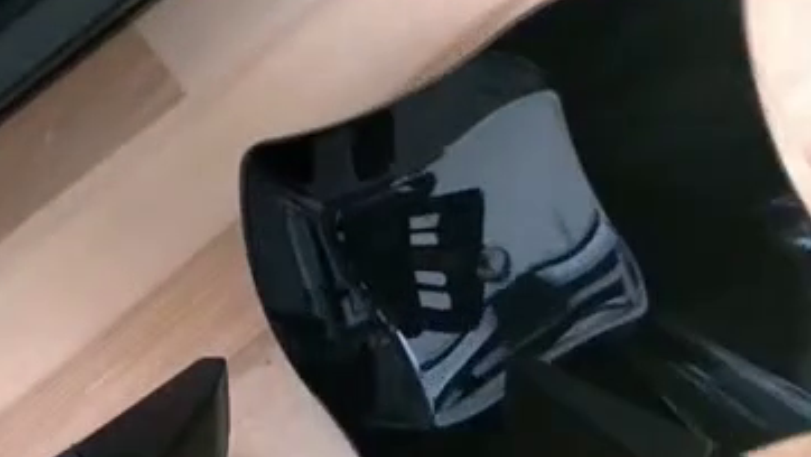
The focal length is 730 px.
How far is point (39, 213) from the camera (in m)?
0.132
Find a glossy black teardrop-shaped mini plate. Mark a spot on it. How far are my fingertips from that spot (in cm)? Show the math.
Where the fingertips would meet: at (373, 396), depth ≈ 11.0 cm
Glossy black teardrop-shaped mini plate: at (552, 213), depth ≈ 11.1 cm
Ahead = object depth − fingertip depth = 11.1 − 11.0 = 0.1 cm
Right of the fingertips ≈ 2.8 cm
Down from the fingertips ≈ -2.8 cm
Distance = √(ahead² + right² + down²) = √(0.1² + 2.8² + (-2.8)²) = 4.0 cm
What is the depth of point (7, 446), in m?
0.140
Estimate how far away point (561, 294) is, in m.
0.114
